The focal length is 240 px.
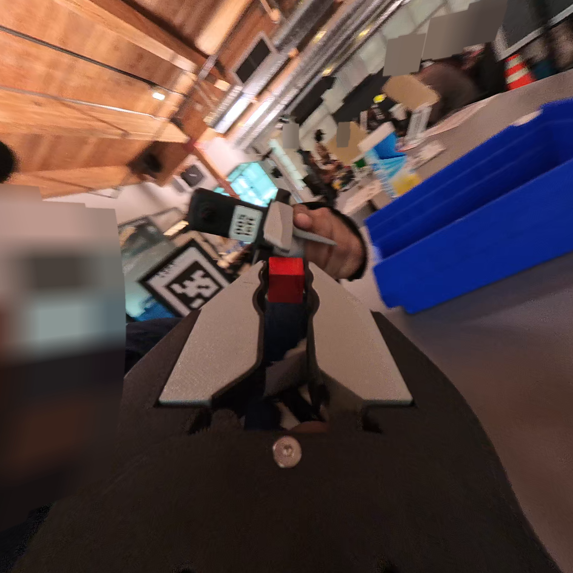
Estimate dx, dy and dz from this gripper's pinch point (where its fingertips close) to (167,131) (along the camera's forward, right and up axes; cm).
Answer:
(408.3, -209.5, 272.2)

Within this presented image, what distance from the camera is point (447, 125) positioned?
3.685ft

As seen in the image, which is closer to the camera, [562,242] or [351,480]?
[351,480]

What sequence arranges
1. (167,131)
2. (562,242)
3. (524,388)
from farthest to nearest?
(167,131), (562,242), (524,388)

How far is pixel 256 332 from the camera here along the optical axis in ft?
0.276

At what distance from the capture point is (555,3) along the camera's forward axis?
0.759 m

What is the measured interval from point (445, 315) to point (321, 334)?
0.288 m

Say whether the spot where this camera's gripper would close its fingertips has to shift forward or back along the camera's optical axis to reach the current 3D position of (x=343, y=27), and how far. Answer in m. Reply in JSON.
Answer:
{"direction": "forward", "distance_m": 4.428}

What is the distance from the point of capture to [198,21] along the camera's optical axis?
3198 millimetres

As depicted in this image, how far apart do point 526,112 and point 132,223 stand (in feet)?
16.703

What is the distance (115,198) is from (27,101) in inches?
74.62

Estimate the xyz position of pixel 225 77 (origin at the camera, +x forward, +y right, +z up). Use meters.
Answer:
(4.178, -1.066, 3.628)

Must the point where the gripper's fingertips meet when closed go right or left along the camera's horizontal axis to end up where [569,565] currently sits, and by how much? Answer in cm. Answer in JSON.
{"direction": "right", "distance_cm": 15.1}

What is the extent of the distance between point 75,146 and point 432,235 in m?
4.863

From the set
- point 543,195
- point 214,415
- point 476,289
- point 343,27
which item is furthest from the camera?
point 343,27

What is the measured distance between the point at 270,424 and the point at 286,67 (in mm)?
6539

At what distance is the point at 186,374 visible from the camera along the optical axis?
0.070m

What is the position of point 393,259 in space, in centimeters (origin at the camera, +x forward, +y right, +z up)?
(28.6, 12.7, 3.2)

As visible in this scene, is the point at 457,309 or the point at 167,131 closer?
the point at 457,309

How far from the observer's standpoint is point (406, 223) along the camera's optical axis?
1.471ft

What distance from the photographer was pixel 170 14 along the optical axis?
2.872 metres

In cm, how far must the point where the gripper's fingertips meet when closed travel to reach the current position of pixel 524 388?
22.2

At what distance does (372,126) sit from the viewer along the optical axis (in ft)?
12.815

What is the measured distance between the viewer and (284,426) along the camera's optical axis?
1.750ft

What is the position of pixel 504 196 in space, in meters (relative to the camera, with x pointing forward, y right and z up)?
(0.227, 0.206, 0.085)

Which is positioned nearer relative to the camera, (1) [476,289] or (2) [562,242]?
(2) [562,242]

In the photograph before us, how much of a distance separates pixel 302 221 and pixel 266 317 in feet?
0.791
